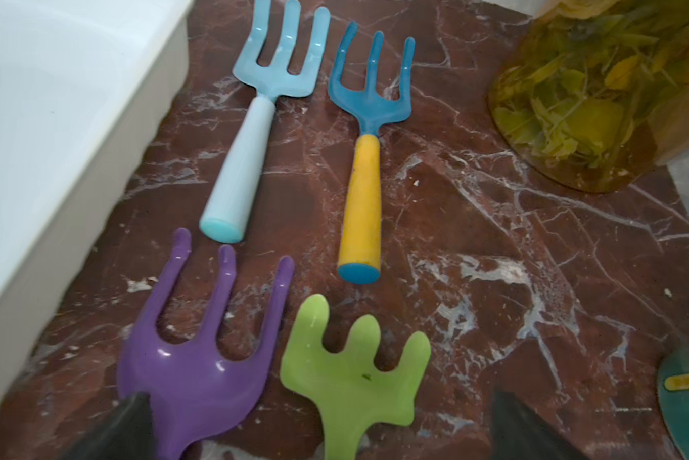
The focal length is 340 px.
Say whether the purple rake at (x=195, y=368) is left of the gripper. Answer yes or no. Yes
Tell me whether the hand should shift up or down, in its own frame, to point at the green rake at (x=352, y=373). down
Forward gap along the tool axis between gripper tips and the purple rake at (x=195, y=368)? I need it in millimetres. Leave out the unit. 58
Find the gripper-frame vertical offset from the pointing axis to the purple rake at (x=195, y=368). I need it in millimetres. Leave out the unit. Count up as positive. -55
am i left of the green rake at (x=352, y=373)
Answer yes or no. Yes
